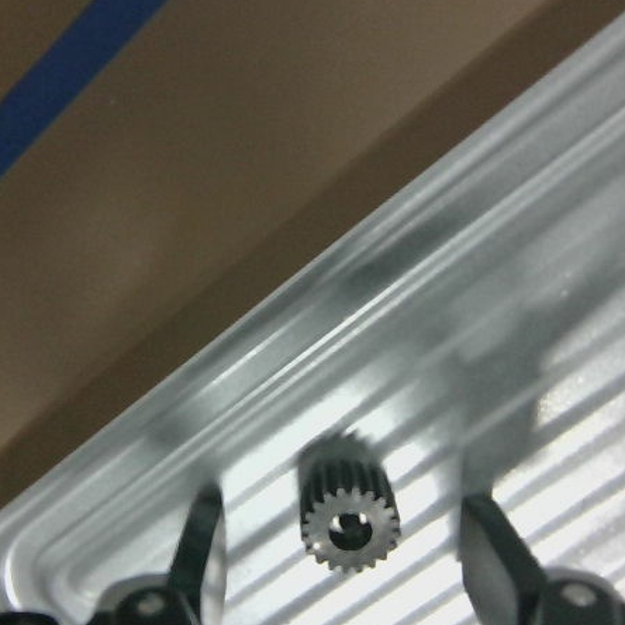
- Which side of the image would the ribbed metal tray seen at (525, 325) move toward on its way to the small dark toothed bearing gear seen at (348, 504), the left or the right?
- Left.
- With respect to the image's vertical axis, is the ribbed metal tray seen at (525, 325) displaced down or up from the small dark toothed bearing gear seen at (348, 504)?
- Up.
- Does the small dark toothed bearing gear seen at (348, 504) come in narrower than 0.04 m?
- Yep.
